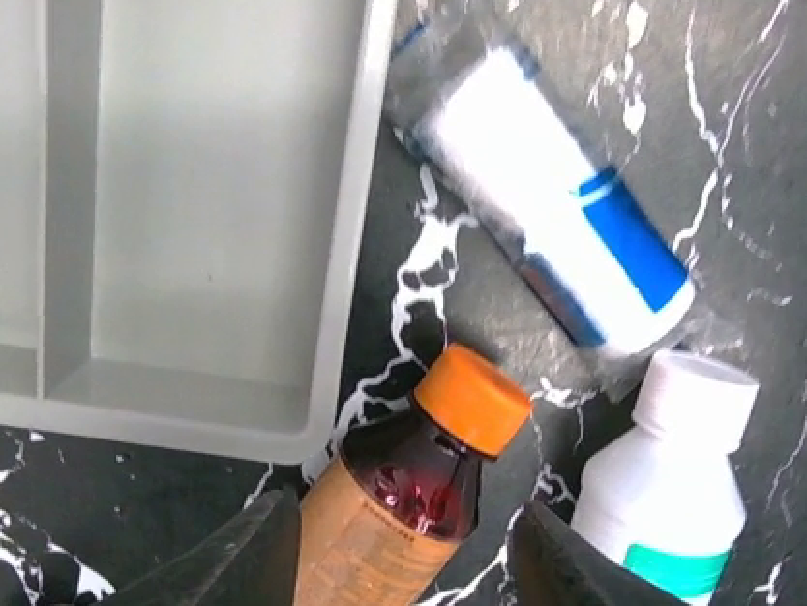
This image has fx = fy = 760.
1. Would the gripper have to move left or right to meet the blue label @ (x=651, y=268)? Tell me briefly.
Hmm, right.
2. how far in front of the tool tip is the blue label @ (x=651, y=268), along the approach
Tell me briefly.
Something like 6.7 centimetres.
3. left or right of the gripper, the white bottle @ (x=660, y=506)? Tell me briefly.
The white bottle @ (x=660, y=506)? right.
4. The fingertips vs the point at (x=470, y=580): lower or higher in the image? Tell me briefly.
The fingertips are higher in the image.
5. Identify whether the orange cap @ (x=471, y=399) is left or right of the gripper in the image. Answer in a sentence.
It's right for the orange cap @ (x=471, y=399).
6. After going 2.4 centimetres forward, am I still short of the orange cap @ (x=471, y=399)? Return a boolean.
true
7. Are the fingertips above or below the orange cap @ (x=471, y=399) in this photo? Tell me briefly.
The fingertips appear below the orange cap @ (x=471, y=399) in the photo.
